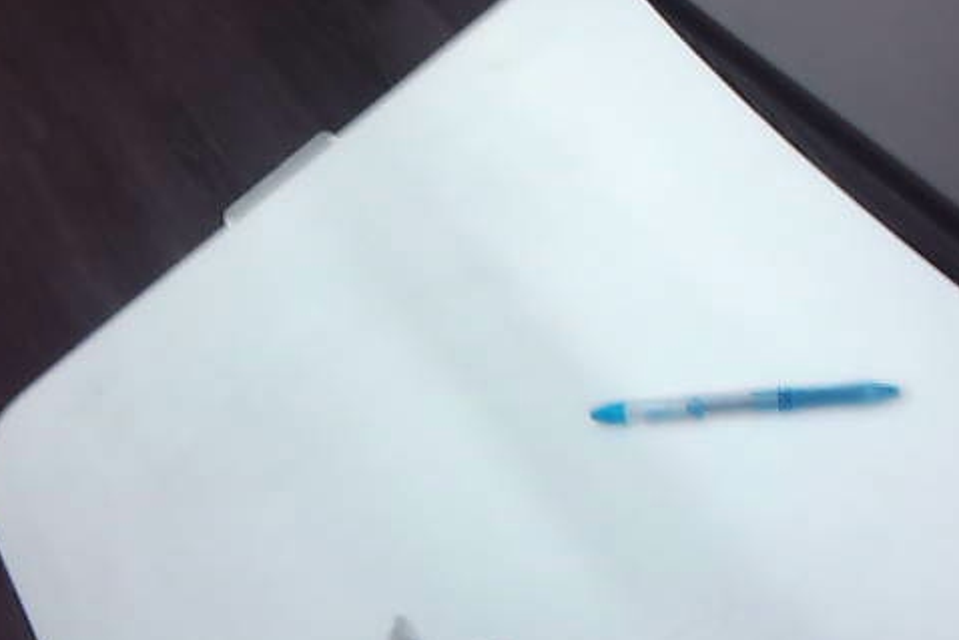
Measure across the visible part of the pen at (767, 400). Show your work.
True span: about 13.9 cm
Opposite edges: (590, 415), (898, 389)
Span in pixels = sqrt((898 - 590)^2 + (415 - 389)^2) = 309 px
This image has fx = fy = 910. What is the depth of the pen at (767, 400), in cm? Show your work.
Depth = focal length * true span / span in pixels = 910 * 13.9 / 309 = 40.9 cm
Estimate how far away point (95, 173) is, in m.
1.51
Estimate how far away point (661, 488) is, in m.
0.41
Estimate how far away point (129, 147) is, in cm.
151.6
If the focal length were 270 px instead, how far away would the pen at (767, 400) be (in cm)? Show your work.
Depth = focal length * true span / span in pixels = 270 * 13.9 / 309 = 12.1 cm
